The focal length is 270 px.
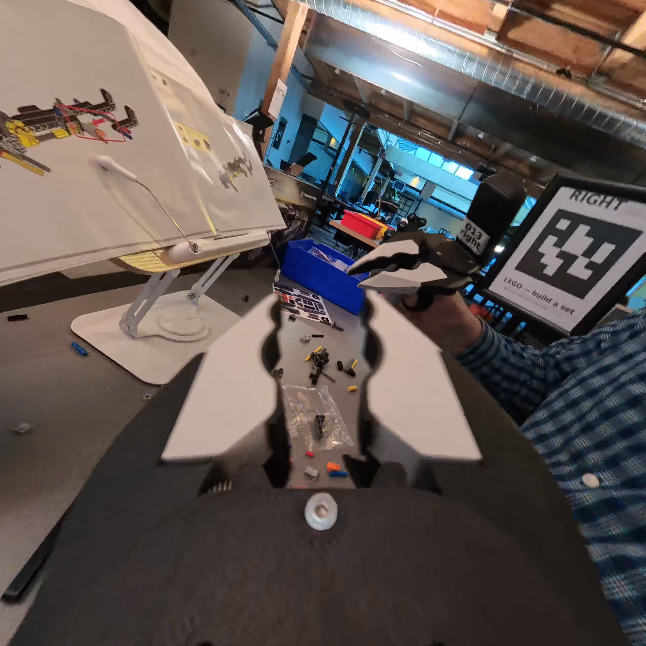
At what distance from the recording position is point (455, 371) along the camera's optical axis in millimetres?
85

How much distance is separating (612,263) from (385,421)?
0.748m

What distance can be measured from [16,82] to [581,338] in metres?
0.631

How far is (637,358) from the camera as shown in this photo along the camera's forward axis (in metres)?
0.271

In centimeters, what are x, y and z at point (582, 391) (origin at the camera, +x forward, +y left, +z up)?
(28.8, -27.6, -7.3)

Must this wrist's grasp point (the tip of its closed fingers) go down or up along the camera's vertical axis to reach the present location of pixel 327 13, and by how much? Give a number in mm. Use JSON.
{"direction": "up", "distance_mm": 3674}

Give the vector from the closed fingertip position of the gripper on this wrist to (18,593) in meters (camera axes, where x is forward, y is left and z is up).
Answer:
(0.014, 0.187, -0.181)

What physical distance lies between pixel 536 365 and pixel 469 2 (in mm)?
4691

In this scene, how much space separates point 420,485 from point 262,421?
4.1 cm

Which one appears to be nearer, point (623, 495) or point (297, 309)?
point (623, 495)

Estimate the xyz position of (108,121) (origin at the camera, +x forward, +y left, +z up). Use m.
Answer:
(0.230, 0.182, 0.171)

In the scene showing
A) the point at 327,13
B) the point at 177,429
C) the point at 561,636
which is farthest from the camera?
the point at 327,13

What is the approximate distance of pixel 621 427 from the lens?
23.6cm

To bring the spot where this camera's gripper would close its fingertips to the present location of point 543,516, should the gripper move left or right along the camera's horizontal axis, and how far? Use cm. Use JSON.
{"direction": "right", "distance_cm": 4.2}

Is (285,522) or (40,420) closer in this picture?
(285,522)

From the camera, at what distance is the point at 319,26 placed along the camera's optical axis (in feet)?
12.015

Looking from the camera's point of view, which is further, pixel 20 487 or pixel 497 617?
pixel 20 487

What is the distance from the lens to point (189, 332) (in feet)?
1.387

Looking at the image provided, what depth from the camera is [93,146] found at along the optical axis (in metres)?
0.218

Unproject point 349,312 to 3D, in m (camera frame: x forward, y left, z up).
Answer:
(0.803, -0.079, 0.030)

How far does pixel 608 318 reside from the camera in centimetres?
77.0

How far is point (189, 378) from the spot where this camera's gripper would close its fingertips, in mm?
87

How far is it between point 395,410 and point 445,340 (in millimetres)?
329

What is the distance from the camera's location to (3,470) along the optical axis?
0.215m

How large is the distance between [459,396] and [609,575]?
0.865ft

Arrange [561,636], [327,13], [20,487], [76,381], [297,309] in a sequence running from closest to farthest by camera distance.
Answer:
[561,636]
[20,487]
[76,381]
[297,309]
[327,13]

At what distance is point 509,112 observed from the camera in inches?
134.61
